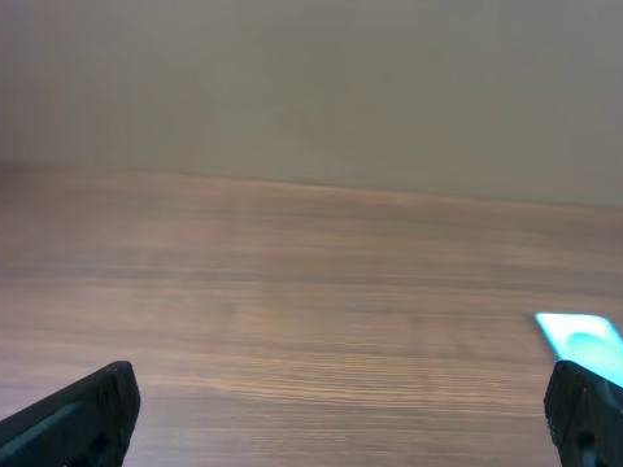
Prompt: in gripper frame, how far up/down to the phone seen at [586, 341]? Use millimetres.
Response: Go 175mm down.

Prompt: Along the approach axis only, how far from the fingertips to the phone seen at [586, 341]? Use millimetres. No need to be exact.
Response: Something like 219mm.

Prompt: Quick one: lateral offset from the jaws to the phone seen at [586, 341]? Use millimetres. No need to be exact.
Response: Looks like 212mm to the right.

